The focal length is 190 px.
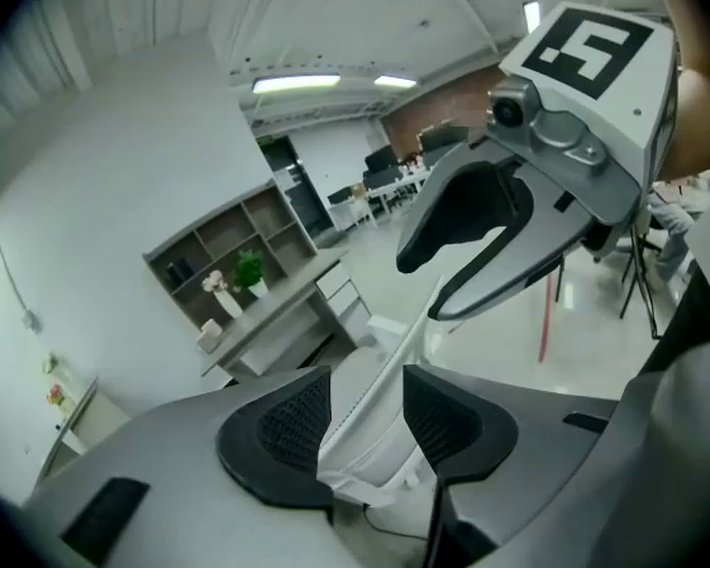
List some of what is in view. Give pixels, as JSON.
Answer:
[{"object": "thin white backrest", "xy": [367, 450]}]

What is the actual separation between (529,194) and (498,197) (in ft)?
0.129

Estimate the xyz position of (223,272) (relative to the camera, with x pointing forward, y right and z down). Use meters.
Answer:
(1.067, -0.820, -0.064)

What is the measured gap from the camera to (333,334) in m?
1.312

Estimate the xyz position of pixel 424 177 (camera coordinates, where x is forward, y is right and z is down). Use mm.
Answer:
(2301, 947, -1459)

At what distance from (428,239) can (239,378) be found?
1.093 meters

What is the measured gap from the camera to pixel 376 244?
9.893 ft

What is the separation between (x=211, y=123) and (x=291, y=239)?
1.001 m

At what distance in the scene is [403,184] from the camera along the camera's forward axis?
2582 millimetres

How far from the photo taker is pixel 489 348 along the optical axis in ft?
2.973

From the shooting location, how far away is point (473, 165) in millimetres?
96

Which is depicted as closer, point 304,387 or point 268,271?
point 304,387

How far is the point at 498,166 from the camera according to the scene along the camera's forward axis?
0.085 metres

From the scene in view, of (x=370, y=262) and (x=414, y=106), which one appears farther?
(x=414, y=106)

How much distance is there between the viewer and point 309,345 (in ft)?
4.110

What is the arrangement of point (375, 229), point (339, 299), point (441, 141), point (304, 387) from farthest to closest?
point (375, 229)
point (441, 141)
point (339, 299)
point (304, 387)

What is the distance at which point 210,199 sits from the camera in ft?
3.191

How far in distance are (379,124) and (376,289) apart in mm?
5652
